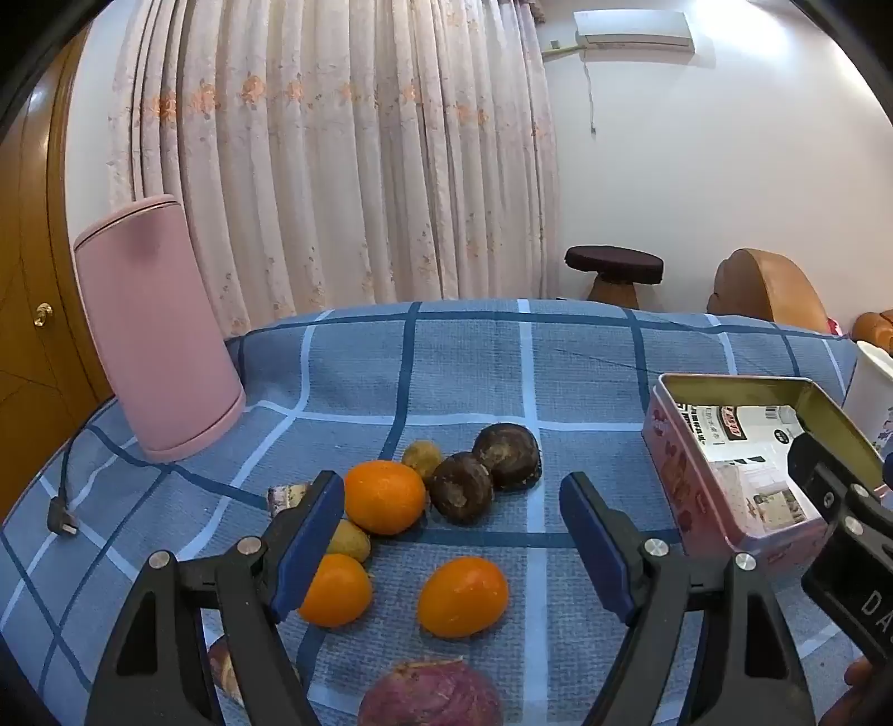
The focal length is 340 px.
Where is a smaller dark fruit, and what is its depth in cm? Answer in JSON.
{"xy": [507, 449], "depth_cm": 20.0}
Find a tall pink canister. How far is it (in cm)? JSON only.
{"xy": [172, 374], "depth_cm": 22.2}
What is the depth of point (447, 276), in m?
1.454
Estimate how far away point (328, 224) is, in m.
0.998
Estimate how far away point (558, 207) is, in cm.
216.4
